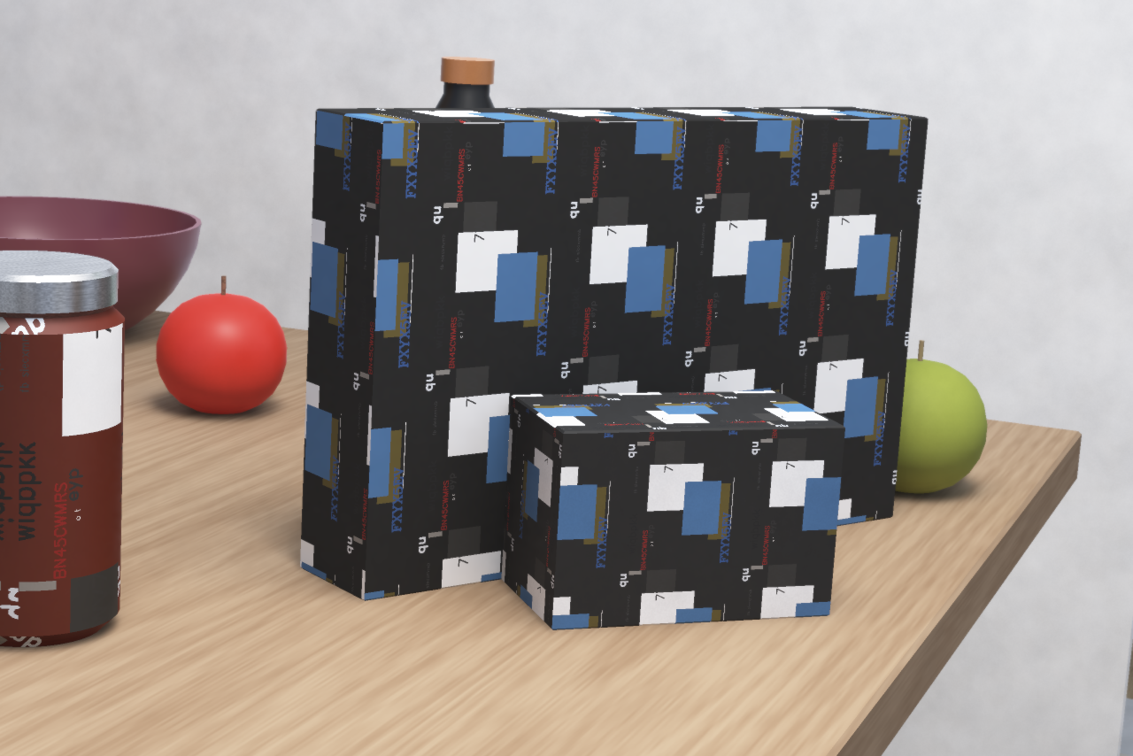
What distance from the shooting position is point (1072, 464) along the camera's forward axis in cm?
124.5

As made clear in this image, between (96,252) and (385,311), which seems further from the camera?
(96,252)

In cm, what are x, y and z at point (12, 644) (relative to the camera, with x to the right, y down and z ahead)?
(-20.0, 9.6, 79.8)

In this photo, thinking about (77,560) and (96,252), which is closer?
(77,560)

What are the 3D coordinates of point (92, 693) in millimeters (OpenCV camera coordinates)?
(-162, 108, 757)

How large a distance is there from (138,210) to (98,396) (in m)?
0.670

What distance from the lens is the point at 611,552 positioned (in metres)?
0.854

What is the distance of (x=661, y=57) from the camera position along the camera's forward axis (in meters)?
1.662

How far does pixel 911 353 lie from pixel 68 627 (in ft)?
3.097

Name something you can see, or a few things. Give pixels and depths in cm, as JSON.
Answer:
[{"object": "box", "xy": [670, 507], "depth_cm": 85.9}]

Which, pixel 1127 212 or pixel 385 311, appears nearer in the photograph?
pixel 385 311

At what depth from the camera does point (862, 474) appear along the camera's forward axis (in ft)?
3.388

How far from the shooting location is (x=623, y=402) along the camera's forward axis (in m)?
0.896

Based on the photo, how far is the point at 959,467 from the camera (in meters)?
1.078

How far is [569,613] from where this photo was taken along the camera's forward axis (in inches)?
33.62

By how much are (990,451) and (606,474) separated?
41.4 centimetres

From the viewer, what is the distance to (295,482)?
1052 mm

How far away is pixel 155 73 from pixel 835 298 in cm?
96.4
